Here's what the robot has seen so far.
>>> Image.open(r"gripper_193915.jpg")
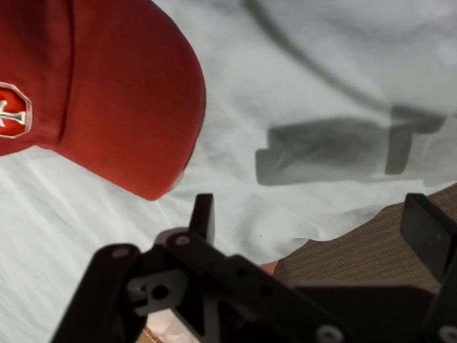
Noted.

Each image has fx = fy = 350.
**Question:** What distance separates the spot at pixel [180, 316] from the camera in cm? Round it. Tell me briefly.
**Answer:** Roughly 11cm from the viewpoint.

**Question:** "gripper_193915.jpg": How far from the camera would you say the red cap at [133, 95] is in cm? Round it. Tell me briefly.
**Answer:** 20cm.

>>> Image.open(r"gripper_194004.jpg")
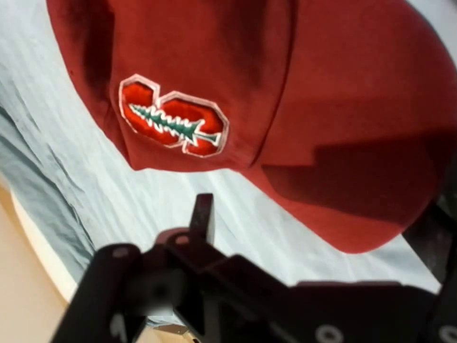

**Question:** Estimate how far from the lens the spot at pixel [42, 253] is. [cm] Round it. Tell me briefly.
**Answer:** I'd estimate 124cm.

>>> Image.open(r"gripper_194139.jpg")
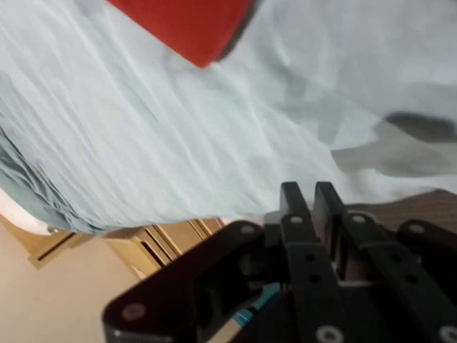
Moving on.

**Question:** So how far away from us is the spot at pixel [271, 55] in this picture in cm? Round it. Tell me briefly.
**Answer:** Its depth is about 18cm.

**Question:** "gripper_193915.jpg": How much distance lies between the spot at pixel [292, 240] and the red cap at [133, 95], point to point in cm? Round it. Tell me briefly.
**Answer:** ~14cm

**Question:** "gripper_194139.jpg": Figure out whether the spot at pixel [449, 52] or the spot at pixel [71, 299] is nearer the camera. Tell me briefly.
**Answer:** The spot at pixel [449, 52].

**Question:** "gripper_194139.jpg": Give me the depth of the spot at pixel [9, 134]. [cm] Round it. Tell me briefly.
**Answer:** Depth: 99cm.

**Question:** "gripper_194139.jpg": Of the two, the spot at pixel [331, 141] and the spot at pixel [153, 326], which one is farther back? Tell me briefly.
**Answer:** That's the spot at pixel [331, 141].

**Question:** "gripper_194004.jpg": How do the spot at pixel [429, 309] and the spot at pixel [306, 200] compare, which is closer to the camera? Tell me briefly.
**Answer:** The spot at pixel [429, 309], I think.

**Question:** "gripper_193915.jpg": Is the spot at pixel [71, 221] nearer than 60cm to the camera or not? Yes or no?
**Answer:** yes

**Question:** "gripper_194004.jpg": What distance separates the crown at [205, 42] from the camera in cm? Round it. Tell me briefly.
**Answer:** About 15cm from the camera.

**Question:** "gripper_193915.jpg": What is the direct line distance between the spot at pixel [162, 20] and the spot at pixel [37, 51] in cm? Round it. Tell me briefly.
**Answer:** My estimate is 7cm.

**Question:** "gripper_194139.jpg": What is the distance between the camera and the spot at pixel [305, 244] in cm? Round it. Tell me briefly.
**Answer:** Somewhere near 10cm.

